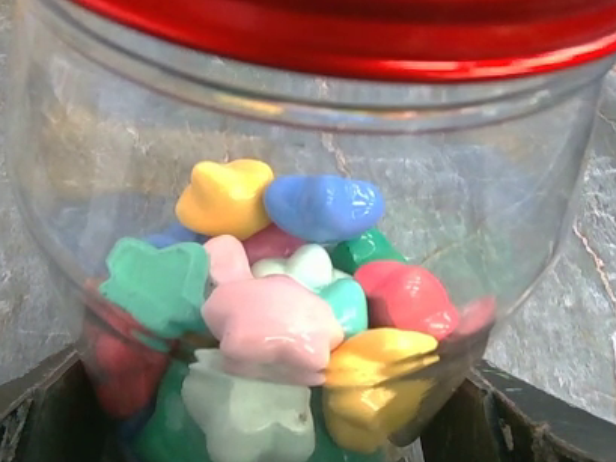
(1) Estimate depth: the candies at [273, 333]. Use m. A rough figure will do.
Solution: 0.09 meters
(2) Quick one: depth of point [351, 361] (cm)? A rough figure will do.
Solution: 9 centimeters
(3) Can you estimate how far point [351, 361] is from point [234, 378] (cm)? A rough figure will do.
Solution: 2 centimeters
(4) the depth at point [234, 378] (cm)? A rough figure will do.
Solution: 9 centimeters
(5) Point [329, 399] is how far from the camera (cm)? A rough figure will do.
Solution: 9 centimeters
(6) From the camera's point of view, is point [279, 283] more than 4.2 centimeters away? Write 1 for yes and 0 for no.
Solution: 1
